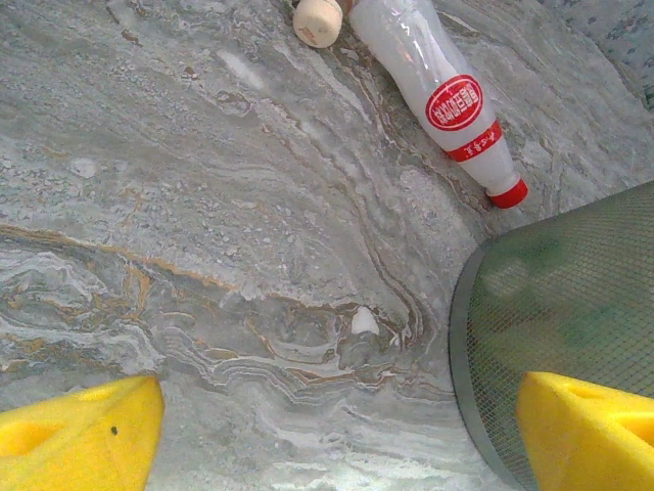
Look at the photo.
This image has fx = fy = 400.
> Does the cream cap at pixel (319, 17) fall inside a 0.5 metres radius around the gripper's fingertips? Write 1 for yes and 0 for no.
1
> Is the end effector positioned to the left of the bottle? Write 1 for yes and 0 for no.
1
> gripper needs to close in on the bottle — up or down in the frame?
up
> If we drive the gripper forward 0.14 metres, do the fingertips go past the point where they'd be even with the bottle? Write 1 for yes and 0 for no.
0
